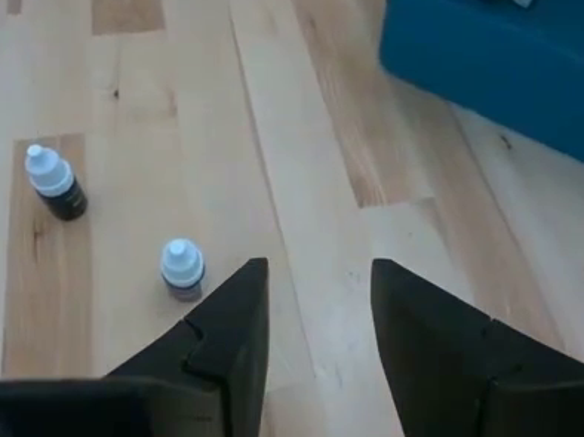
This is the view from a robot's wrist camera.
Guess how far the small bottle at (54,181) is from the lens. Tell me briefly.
From the lens, the small bottle at (54,181) is about 21.4 cm away.

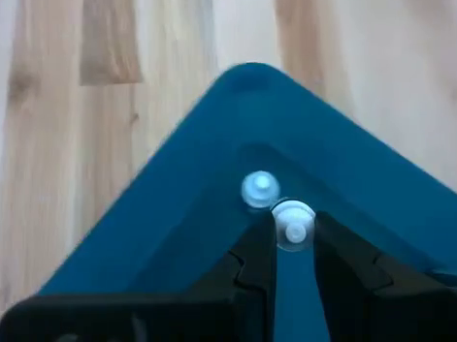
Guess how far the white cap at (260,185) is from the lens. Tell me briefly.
From the lens, the white cap at (260,185) is about 14.2 cm away.

